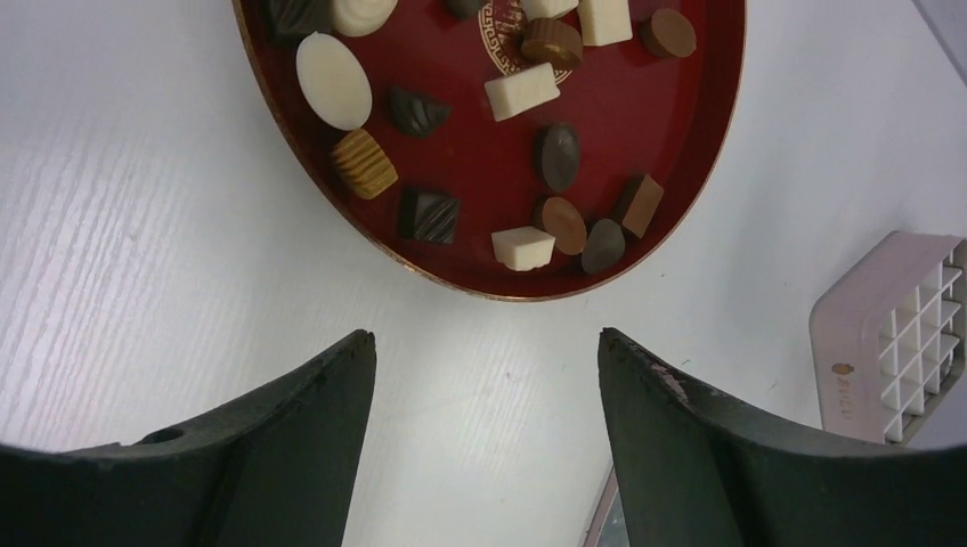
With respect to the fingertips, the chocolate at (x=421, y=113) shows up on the left side of the frame.
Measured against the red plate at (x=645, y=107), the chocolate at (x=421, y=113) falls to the left in the image.
